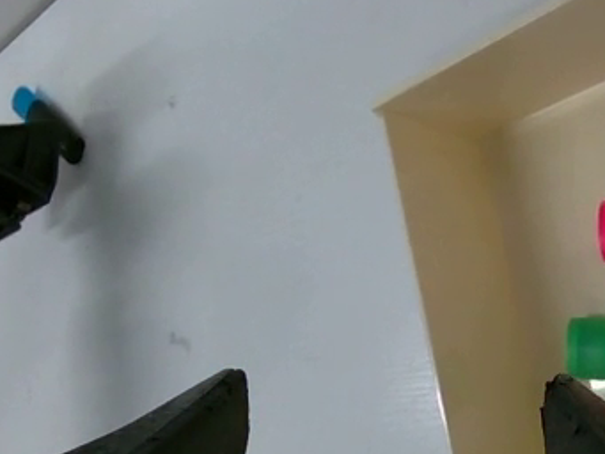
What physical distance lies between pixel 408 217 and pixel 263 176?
0.186 m

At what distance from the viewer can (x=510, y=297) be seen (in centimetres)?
30.3

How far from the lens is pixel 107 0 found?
589 mm

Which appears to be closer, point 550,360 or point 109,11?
point 550,360

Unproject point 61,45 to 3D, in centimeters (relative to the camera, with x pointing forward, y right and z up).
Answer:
(64.3, -19.9, 15.1)

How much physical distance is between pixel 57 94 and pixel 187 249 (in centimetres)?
22.8

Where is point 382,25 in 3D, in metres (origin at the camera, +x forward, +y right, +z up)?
(0.384, 0.044, 0.107)

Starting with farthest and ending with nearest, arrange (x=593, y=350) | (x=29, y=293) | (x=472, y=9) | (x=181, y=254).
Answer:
(x=29, y=293)
(x=181, y=254)
(x=472, y=9)
(x=593, y=350)

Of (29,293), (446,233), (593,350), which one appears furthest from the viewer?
(29,293)

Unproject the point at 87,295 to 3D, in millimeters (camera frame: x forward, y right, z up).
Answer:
(596, -171, -57)

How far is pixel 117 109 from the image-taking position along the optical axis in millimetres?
573

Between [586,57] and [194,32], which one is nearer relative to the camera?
[586,57]

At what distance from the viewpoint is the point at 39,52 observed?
67.0cm

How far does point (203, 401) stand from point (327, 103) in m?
0.306

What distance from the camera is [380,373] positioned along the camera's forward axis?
0.370 metres

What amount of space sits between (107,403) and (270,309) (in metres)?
0.209

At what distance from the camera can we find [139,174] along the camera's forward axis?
1.796ft

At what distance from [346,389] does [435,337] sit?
0.445 ft

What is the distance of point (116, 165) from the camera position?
1.872 ft

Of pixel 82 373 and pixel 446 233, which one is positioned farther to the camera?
pixel 82 373

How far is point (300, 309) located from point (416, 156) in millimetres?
156

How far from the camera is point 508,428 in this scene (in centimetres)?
27.2

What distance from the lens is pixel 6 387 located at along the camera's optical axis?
701mm
